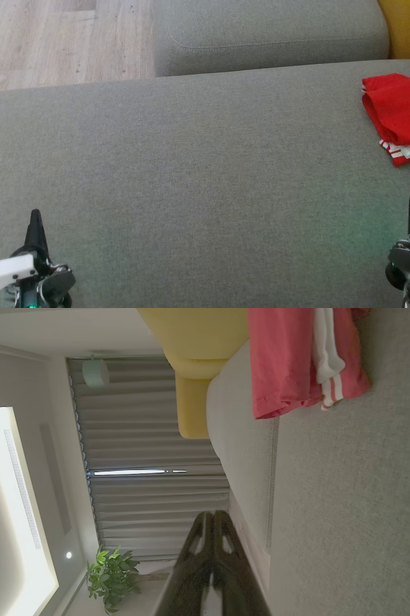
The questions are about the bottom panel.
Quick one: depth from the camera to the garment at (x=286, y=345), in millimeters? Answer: It's roughly 195 millimeters from the lens.
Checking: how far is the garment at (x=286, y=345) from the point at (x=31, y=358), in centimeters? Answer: It comes to 365.2 centimeters.
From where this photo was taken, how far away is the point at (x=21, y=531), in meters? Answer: 2.986 meters from the camera.
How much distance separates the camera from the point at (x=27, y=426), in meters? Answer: It's about 3.064 meters away.
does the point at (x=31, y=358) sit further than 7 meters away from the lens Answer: No.
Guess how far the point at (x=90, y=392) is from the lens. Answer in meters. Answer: Around 3.615 meters.
